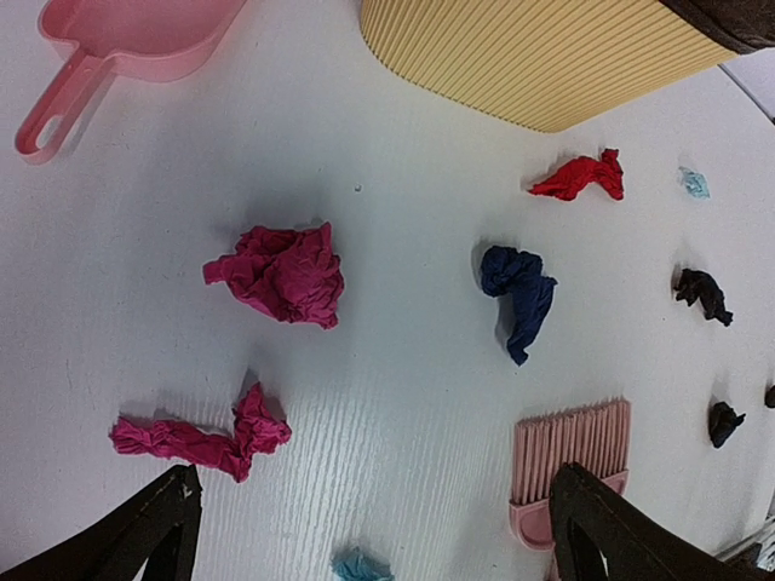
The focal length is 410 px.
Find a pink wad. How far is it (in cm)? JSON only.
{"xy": [280, 272], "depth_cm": 20.7}
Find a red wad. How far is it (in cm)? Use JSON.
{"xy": [583, 177], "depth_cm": 27.9}
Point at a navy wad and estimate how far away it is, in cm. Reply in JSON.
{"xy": [518, 295], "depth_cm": 24.9}
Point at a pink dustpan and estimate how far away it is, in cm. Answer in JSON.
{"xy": [133, 30], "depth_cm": 21.2}
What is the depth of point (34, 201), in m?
0.192
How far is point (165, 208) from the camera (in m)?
0.216
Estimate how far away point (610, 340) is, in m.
0.292
